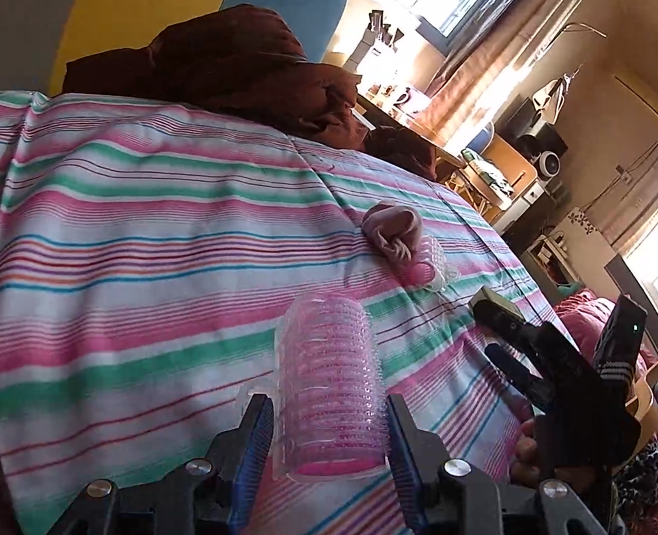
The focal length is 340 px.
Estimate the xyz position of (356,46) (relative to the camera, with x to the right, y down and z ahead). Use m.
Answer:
(0.109, -0.872, 1.129)

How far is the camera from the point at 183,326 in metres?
0.159

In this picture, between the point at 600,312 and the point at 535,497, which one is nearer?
the point at 535,497

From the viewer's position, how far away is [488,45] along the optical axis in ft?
4.323

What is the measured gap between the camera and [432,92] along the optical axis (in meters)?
1.524

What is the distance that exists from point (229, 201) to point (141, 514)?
0.769 feet

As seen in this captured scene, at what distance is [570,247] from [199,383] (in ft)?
10.135

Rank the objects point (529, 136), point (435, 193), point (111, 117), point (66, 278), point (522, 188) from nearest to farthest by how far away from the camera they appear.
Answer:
point (66, 278) → point (111, 117) → point (435, 193) → point (522, 188) → point (529, 136)

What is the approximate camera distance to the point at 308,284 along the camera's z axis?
24.1 cm

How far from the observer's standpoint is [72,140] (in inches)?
8.05

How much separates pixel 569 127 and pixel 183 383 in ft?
10.877

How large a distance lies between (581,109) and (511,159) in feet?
3.932

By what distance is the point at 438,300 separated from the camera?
336 millimetres

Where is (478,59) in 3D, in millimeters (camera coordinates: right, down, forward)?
(746, -1083, 1375)

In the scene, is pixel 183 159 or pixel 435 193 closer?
pixel 183 159

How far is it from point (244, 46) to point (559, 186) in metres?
2.994

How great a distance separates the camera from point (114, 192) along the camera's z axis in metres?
0.197

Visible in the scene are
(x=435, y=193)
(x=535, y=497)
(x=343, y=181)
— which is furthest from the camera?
(x=435, y=193)

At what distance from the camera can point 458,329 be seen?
12.34 inches

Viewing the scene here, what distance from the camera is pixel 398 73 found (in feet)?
4.272

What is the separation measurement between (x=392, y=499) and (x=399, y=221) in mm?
249

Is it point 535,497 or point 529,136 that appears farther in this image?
point 529,136

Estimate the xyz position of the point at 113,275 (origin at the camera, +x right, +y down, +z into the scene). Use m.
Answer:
(-0.112, 0.001, 0.152)
